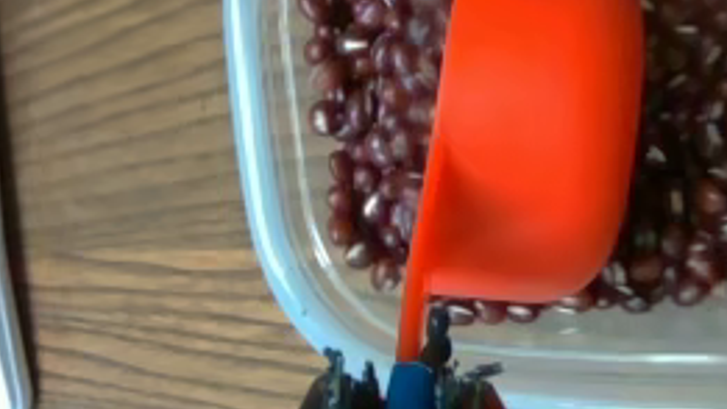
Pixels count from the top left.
Q: Looking from the camera, how much further away is the point at (71,31) than the point at (511,271)? Use a full sentence.
A: The camera's distance to the point at (71,31) is greater than its distance to the point at (511,271) by 187 mm.
Q: Depth estimate for the point at (505,265), please. Use a full sentence.
A: The estimated depth of the point at (505,265) from the camera is 137 mm.
Q: How far is the point at (694,204) from me, looking through this camera? Use a full sentence.
A: The range from the camera to the point at (694,204) is 168 mm.
